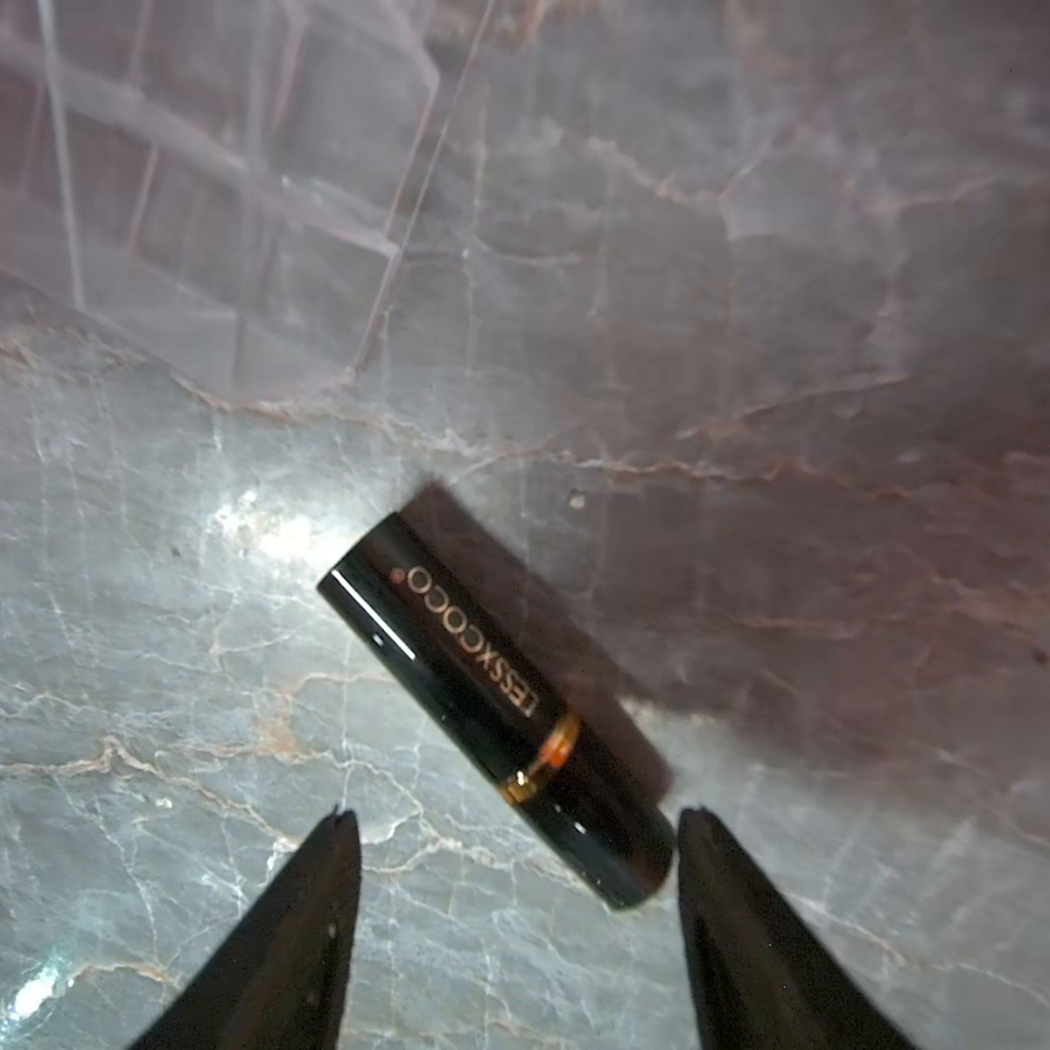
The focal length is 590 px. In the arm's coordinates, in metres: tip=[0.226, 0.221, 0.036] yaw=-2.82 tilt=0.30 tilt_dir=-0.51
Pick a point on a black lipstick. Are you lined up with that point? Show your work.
Black lipstick: at (394, 592)
Where the gripper would land: (524, 803)
Error right in the picture ≈ -0.023 m
Error up in the picture ≈ 0.035 m
Picture right, in the arm's axes = (cos(yaw), sin(yaw)) = (cos(-2.82), sin(-2.82)) = (-0.949, -0.316)
Picture up, in the arm's axes = (-sin(yaw), cos(yaw)) = (0.316, -0.949)
Move = error right × picture right + error up × picture up = -0.023 × (-0.949, -0.316) + 0.035 × (0.316, -0.949) = (0.033, -0.026) m
Target = tip + move = (0.226, 0.221) + (0.033, -0.026) = (0.259, 0.195) m
Distance to move = √(0.033² + (-0.026)²) = 0.042 m
Lined up (within 0.02 m)? 0.042 ≥ 0.02, so no
